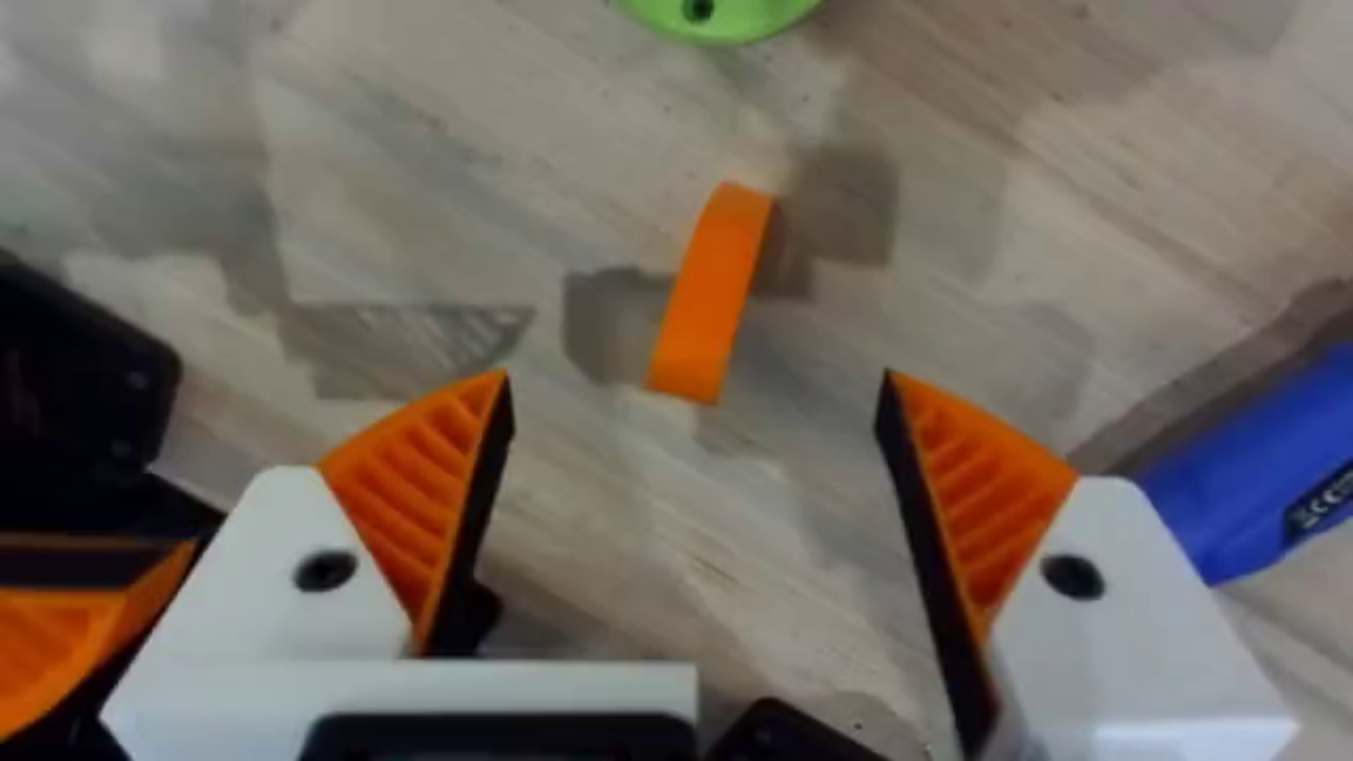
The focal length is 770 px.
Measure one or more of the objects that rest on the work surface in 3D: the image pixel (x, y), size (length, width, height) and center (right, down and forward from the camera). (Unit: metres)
orange curved block: [690, 358], [0.043, 0.020, 0.091], [0.013, -0.034, 0.237] m

